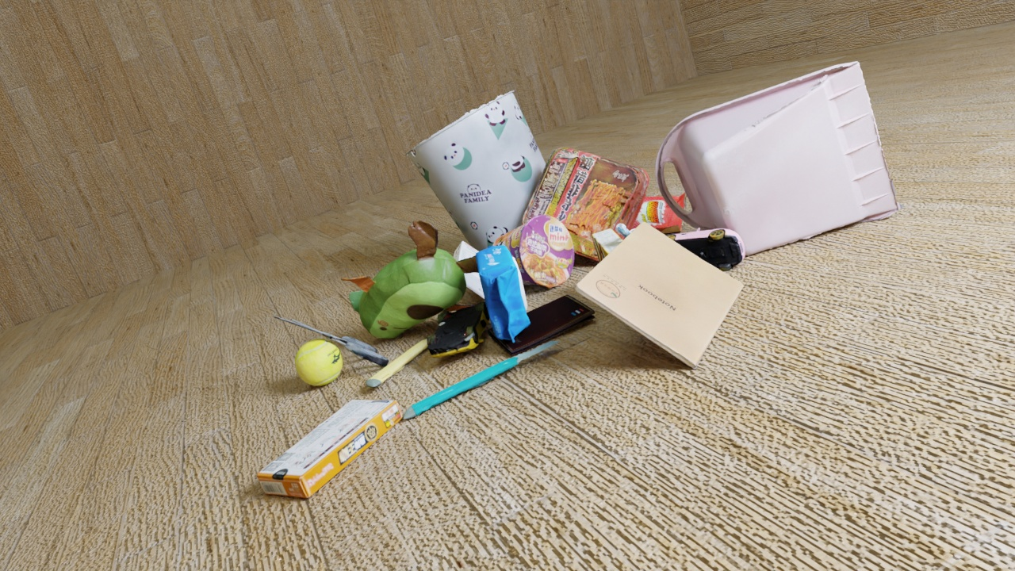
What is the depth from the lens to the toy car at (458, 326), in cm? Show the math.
Edge pixels: (430, 339), (487, 325)
Real size across the line of sight: about 8.1 cm
Size in pixels = sqrt((487 - 430)^2 + (339 - 325)^2) = 59 px
Focal length: about 730 px
Distance from the camera = focal length * real size / size in pixels = 730 * 8.1 / 59 = 100.2 cm
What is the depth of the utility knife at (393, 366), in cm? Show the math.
Edge pixels: (367, 386), (428, 341)
Real size across the line of sight: about 10.4 cm
Size in pixels = sqrt((428 - 367)^2 + (386 - 341)^2) = 76 px
Distance from the camera = focal length * real size / size in pixels = 730 * 10.4 / 76 = 99.9 cm
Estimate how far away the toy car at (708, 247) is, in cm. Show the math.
Edge pixels: (678, 233), (736, 266)
Real size across the line of sight: about 9.0 cm
Size in pixels = sqrt((736 - 678)^2 + (266 - 233)^2) = 67 px
Distance from the camera = focal length * real size / size in pixels = 730 * 9.0 / 67 = 98.1 cm
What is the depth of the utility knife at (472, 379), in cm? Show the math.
Edge pixels: (402, 416), (557, 341)
Real size across the line of sight: about 20.2 cm
Size in pixels = sqrt((557 - 402)^2 + (416 - 341)^2) = 172 px
Distance from the camera = focal length * real size / size in pixels = 730 * 20.2 / 172 = 85.7 cm
